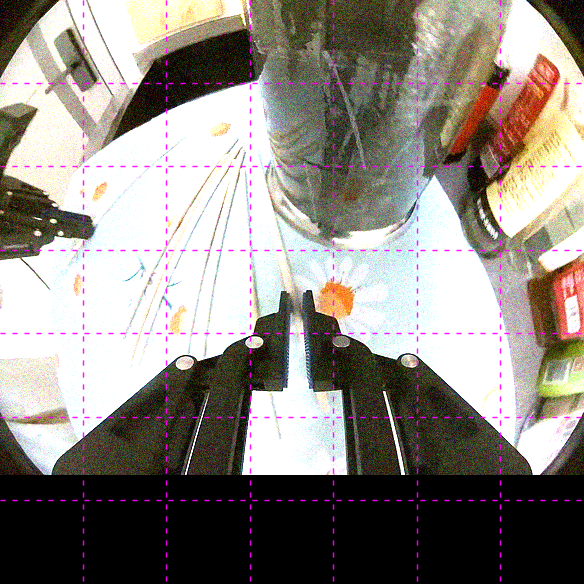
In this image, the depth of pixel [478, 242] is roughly 4.9 inches.
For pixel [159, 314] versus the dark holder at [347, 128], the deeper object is pixel [159, 314].
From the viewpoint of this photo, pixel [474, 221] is 4.9 inches away.
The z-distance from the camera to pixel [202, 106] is 8.4 inches.
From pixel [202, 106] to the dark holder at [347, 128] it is 8.9 inches.
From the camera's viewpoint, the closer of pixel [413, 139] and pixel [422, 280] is pixel [413, 139].
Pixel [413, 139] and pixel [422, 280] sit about 3.9 inches from each other.
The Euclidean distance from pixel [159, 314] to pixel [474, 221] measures 9.2 inches.
